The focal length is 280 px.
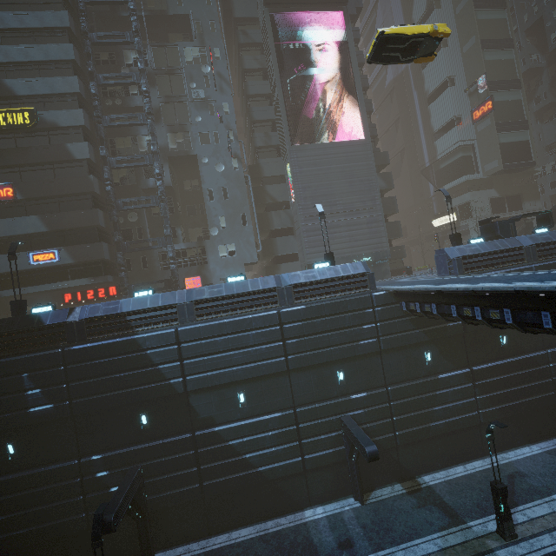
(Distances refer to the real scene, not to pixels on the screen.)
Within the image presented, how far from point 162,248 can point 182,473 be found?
18512mm

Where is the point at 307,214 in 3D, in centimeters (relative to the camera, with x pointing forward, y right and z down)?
(2873, 310, -660)

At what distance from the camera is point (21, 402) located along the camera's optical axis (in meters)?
14.6

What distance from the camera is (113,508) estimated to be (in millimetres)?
12211

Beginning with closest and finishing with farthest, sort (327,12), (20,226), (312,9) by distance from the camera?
(20,226), (312,9), (327,12)

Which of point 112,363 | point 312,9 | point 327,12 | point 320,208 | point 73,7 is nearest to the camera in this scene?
point 112,363

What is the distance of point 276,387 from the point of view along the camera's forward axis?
16.7 m

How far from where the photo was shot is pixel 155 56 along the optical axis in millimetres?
28875

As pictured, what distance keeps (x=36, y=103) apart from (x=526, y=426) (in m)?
46.3

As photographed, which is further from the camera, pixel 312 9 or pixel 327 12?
pixel 327 12

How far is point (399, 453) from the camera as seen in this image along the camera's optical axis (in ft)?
57.7

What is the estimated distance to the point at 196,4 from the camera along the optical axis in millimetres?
29578

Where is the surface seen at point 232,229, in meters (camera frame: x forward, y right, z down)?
(29.08, -4.77, -5.04)

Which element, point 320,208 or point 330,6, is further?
point 330,6

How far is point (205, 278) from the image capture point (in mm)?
28484

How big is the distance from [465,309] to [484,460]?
504 inches

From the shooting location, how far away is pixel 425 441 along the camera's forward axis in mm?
17859

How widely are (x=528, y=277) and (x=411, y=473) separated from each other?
13977 millimetres

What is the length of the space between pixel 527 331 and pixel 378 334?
7997 mm

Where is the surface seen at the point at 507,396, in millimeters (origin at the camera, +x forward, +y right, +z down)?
(18594, 15369, 7931)

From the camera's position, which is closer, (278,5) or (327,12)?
(278,5)

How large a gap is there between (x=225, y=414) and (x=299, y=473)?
576cm

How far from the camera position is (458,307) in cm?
1298
